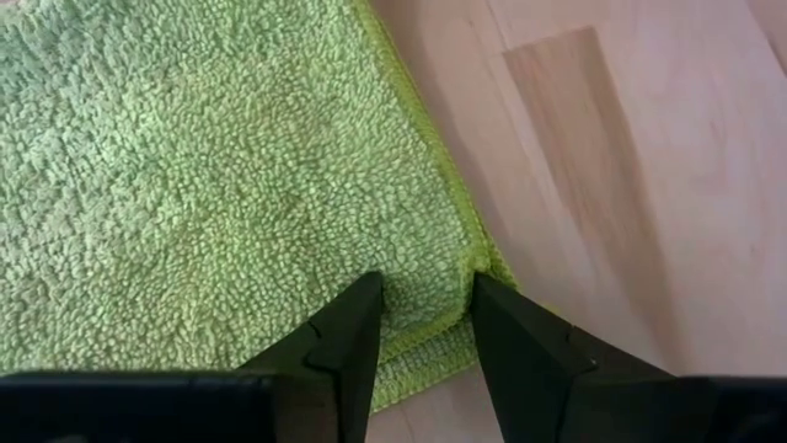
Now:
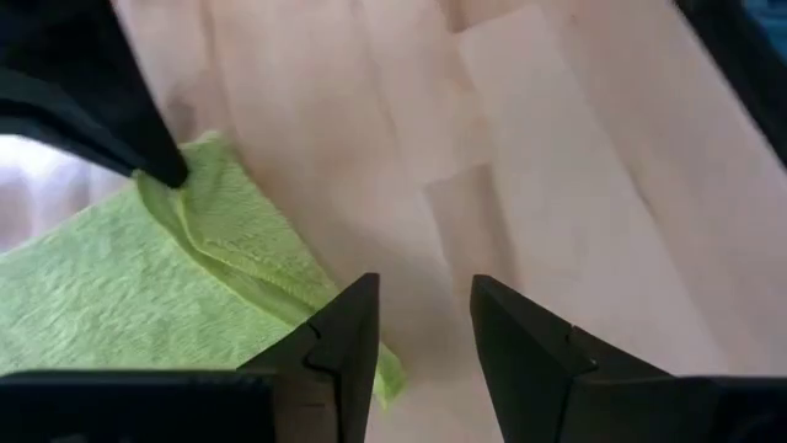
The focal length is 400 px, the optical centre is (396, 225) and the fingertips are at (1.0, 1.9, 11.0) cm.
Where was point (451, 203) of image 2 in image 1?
[548, 81]
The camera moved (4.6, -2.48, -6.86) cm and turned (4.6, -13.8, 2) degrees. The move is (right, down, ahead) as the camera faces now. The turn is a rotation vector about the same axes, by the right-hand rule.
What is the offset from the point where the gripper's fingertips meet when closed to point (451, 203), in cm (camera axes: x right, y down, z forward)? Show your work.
Match in image 1: (548, 81)
Lens distortion: small
Corrected for the turn = (548, 81) rotated by (-4.6, 13.8, -2) degrees = (660, 93)
Shift in x = 660 - 451 = 209 px
Pixels from centre = 660 - 396 = 264 px
Depth = (focal length · move right - pixels from centre · move ahead) / shift = (400 · 4.6 - 264 · (-6.86)) / 209 = (1840 - (-1811.04)) / 209 = 3651.04 / 209 = 17.5 cm
Right of the camera = (x - centre x) · depth / focal length = (451 - 396) · 17.5 / 400 = 2.4 cm
Down from the camera = (y - centre y) · depth / focal length = (203 - 225) · 17.5 / 400 = -1.0 cm
From the fingertips = (right, down, depth) - fingertips = (2.4, -1.0, 17.5) - (1.0, 1.9, 11.0) = (1.4, -2.9, 6.5) cm
Would closing now pinch that exact spot? no
